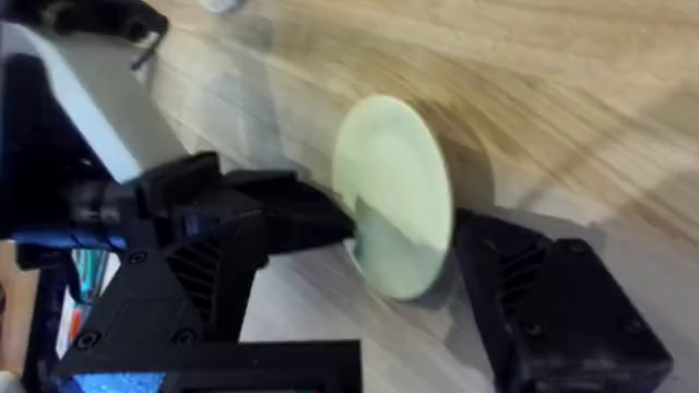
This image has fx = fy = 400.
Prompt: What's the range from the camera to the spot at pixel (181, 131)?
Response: Looks like 42.9 cm.

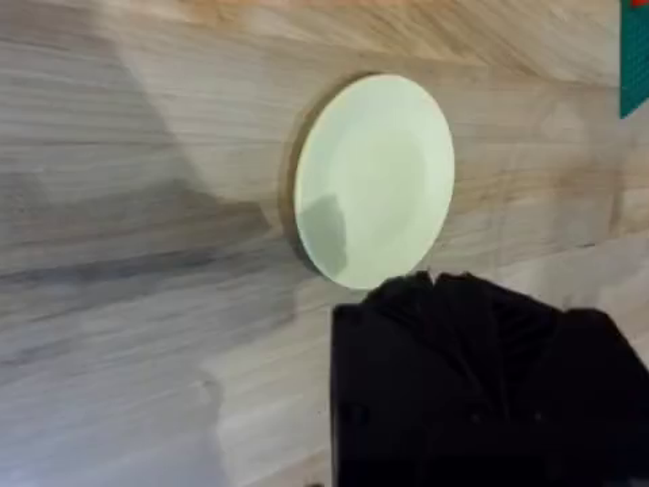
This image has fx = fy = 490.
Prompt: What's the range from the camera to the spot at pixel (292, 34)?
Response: Looks like 22.4 cm.

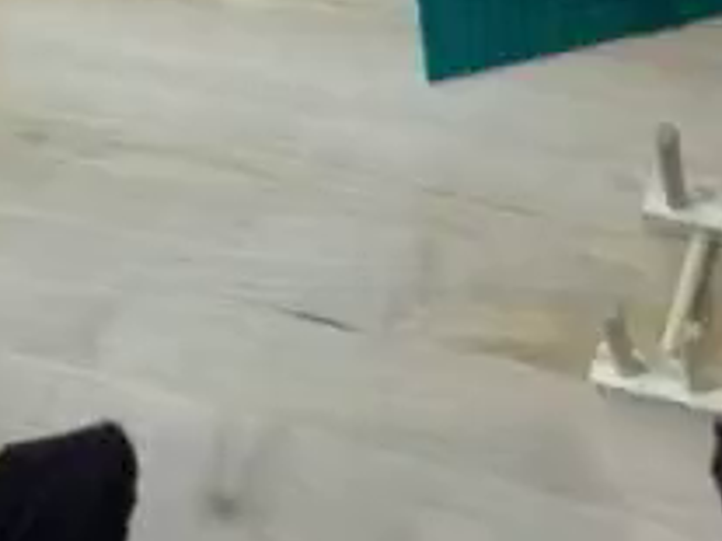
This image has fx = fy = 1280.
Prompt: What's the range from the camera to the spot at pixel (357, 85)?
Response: Looks like 56.0 cm.

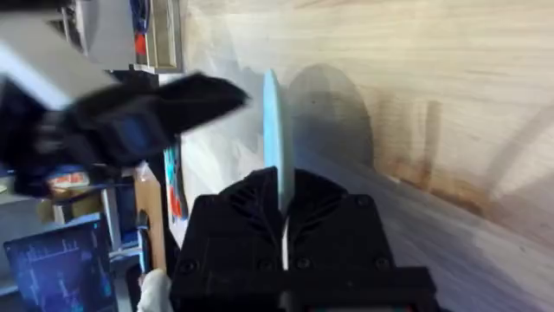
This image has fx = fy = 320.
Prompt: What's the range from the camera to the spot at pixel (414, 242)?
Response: Looks like 17.4 cm.

